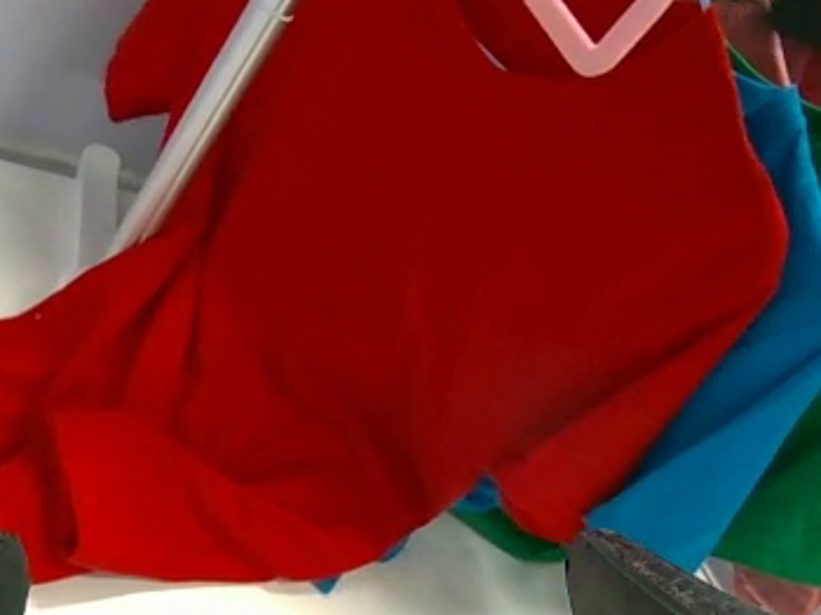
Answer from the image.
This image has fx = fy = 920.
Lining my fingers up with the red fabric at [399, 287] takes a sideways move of 0.049 m to the right.
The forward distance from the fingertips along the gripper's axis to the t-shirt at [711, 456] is 0.231 m.
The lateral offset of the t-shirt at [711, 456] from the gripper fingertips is 0.216 m to the right.
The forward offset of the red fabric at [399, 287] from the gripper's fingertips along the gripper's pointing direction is 0.346 m.
